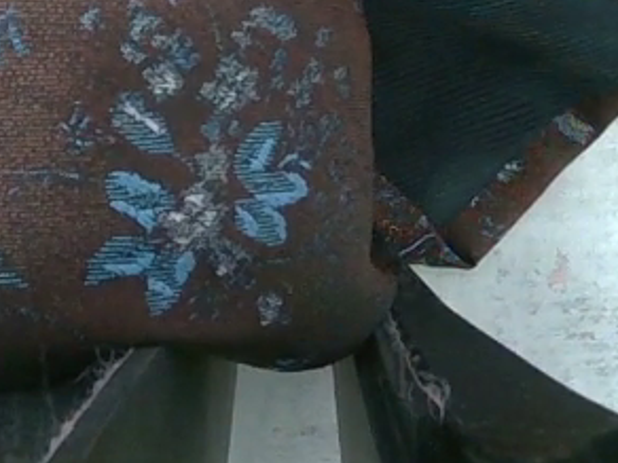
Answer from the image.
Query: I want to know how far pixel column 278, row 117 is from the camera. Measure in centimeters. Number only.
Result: 9
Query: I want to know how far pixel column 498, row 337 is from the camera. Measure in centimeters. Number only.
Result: 16
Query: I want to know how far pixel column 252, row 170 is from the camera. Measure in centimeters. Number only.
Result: 9
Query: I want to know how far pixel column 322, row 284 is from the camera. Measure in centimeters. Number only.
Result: 9
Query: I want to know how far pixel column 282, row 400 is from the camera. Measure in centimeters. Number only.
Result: 16
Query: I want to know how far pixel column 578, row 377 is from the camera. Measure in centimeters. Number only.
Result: 16
